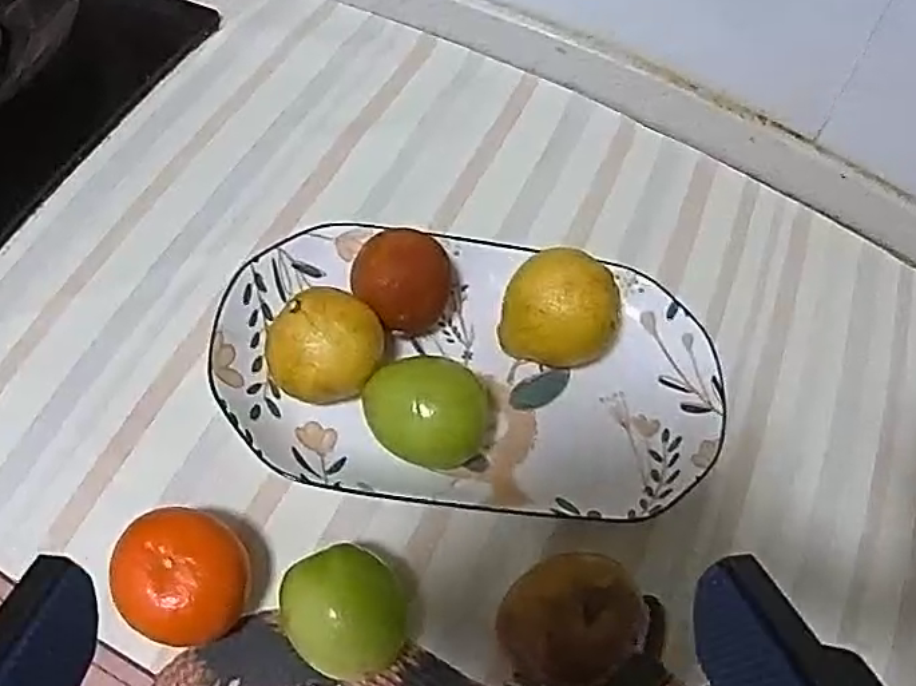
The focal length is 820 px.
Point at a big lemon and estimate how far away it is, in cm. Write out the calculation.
Pixel: (559, 301)
Edge pixels: (504, 292), (619, 323)
Apparent size = √((619 − 504)² + (323 − 292)²) = 119 px
Actual size ≈ 6.1 cm
Distance = focal length × actual size ÷ apparent size = 820 × 6.1 ÷ 119 = 42.0 cm
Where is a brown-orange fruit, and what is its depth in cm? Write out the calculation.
Pixel: (403, 272)
Edge pixels: (368, 239), (443, 316)
Apparent size = √((443 − 368)² + (316 − 239)²) = 107 px
Actual size ≈ 5.5 cm
Distance = focal length × actual size ÷ apparent size = 820 × 5.5 ÷ 107 = 42.1 cm
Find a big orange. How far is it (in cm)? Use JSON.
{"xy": [181, 567], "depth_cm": 33.4}
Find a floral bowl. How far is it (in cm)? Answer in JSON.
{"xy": [611, 440], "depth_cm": 42.8}
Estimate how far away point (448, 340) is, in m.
0.452
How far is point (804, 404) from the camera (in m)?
0.460
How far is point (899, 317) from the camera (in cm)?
50.4
